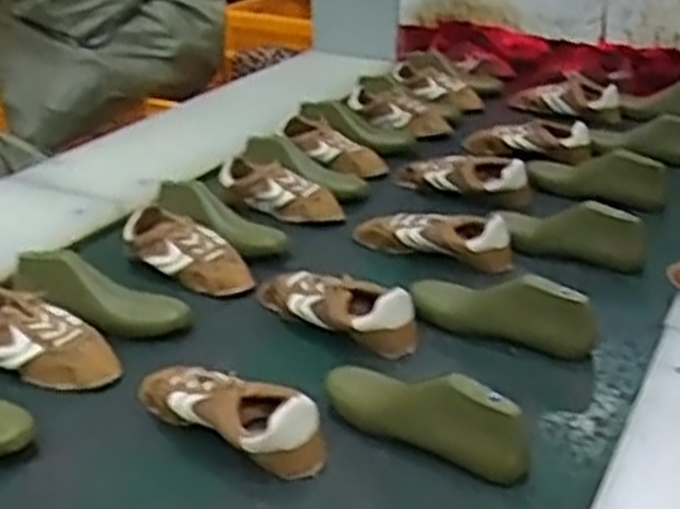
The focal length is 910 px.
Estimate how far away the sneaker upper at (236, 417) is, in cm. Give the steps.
Endpoints: (147, 375), (325, 463)
Physical size ≈ 21.1 cm
Size in the image = √((325 - 147)² + (463 - 375)²) = 199 px
Distance = focal length · physical size / size in the image = 910 · 21.1 / 199 = 96.5 cm
